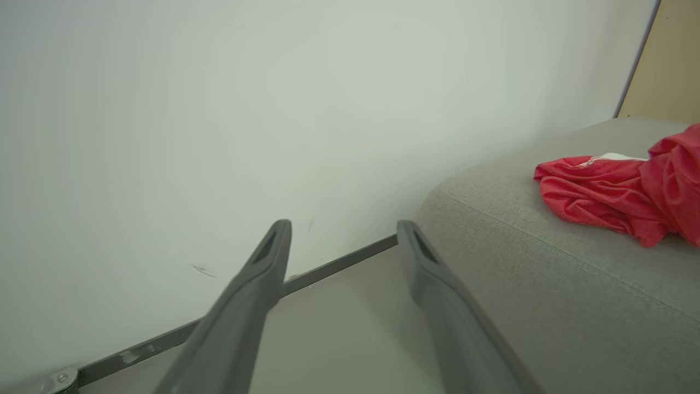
what is distance of the clothing at (617, 197) to the camera
A rough figure will do.
=> 33 centimetres.
what's the real distance the point at (610, 240) to the clothing at (617, 197)
A rough figure will do.
=> 6 centimetres.
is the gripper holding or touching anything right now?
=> no, the gripper is open with nothing between its fingers.
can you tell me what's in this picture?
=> a gripper's two grey fingers point toward a white wall with a dark baseboard, and to the right there's a grey upholstered seat with a crumpled red cloth on it.
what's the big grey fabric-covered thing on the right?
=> looks like a sofa or padded seat
distance camera the point at (610, 240)
A rough figure will do.
=> 34 centimetres.
